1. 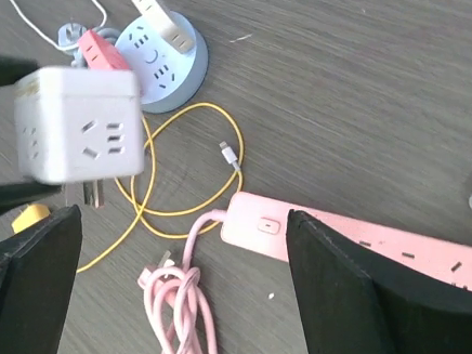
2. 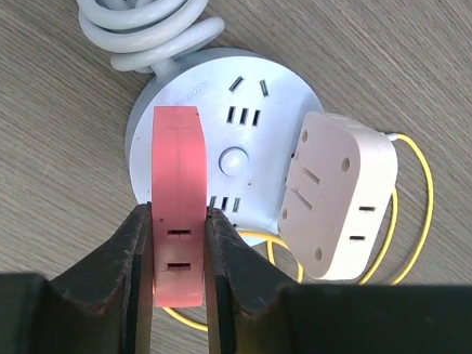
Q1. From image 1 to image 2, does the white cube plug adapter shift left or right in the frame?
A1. Right

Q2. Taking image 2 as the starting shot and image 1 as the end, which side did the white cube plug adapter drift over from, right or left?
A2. Right

